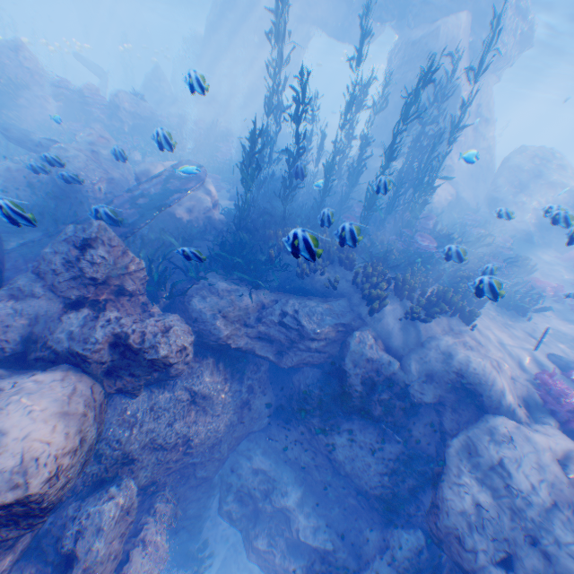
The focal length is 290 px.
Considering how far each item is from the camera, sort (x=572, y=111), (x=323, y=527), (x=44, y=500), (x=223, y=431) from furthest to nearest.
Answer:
(x=572, y=111) → (x=323, y=527) → (x=223, y=431) → (x=44, y=500)

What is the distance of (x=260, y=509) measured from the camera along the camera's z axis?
9.37 meters

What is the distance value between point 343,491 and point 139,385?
751 centimetres

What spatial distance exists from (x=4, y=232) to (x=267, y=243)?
8.41 m

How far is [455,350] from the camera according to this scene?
770cm

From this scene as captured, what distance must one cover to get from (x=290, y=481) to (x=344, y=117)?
1406cm

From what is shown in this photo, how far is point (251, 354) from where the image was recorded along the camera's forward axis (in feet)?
27.0

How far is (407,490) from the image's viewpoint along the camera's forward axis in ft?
25.9

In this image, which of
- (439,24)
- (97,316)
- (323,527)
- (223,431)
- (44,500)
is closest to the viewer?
(44,500)

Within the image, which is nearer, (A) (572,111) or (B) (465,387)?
(B) (465,387)

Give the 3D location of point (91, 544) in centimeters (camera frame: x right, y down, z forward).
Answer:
(-333, 440, 490)

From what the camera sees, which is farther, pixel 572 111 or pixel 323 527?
pixel 572 111

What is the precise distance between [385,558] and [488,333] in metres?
6.97

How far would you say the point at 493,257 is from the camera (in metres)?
13.5

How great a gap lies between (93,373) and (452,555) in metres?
7.63

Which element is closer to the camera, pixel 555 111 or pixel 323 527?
pixel 323 527

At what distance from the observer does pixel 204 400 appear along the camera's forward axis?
7648mm

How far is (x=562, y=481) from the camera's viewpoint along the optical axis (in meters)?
5.68

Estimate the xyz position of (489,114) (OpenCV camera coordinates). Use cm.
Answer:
(1377, -1176, 1955)

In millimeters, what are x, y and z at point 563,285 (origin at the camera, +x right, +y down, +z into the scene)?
(13075, -64, 13562)

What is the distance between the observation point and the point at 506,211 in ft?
26.0

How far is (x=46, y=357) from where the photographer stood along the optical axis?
16.9 feet

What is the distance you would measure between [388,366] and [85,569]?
289 inches
